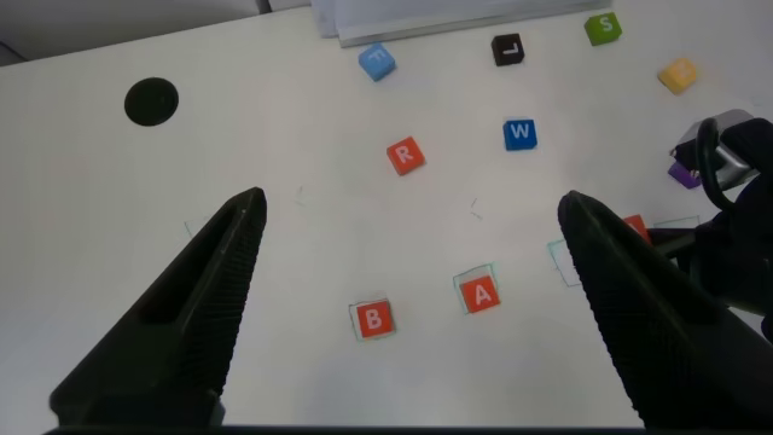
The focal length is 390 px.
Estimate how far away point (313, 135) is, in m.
0.427
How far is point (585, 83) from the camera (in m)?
0.451
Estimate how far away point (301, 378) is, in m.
0.375
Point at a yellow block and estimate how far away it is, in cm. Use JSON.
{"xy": [678, 76], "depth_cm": 44.0}
